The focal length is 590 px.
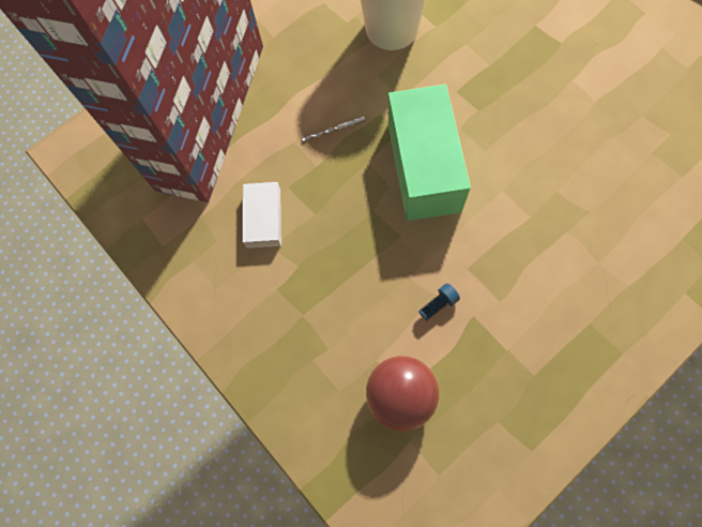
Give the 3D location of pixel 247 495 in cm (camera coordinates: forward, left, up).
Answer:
(120.4, 20.9, -46.8)

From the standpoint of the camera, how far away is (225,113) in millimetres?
537

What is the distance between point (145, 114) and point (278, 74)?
0.214 meters

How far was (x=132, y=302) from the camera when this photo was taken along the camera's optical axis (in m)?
1.337

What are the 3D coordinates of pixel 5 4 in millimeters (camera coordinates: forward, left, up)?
(318, 187, 141)

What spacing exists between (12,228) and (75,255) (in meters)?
0.179

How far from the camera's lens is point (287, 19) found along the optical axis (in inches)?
23.88

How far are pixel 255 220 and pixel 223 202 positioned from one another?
4.6 centimetres

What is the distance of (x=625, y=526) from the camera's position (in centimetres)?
115.7

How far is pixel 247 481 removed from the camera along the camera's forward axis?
3.976 feet

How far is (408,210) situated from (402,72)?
0.159 m

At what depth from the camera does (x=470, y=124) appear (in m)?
0.561

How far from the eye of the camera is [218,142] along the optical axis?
538 millimetres

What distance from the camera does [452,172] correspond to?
48.9 centimetres

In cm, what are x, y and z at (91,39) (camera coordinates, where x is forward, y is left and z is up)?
(33.0, 14.6, 12.6)

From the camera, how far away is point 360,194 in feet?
1.784
